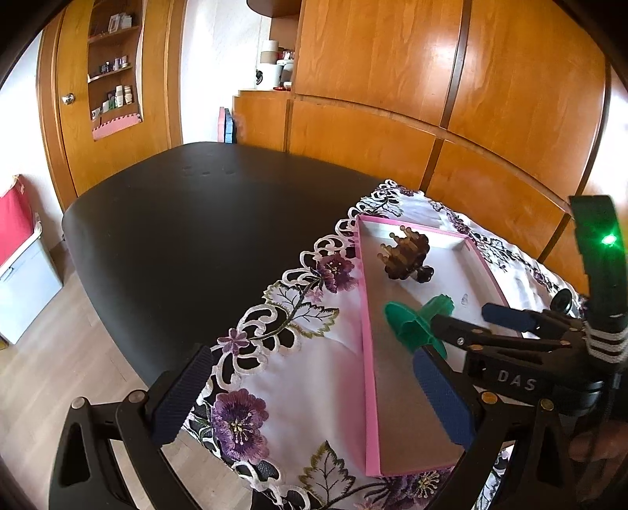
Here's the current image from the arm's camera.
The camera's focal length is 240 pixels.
> What depth would a depth sensor at the camera report for the point at (360, 365)?
198 millimetres.
> how far away is the point at (500, 231) from the camera in this shot
461 millimetres.
> how far the point at (449, 314) from the point at (500, 231)
441 millimetres.
> please estimate depth for the point at (327, 343)
212 millimetres.
> Tell me the distance between the camera and the point at (449, 314).
211 millimetres.
> Straight-line distance, the point at (360, 365) to the point at (369, 360)?
26 millimetres.
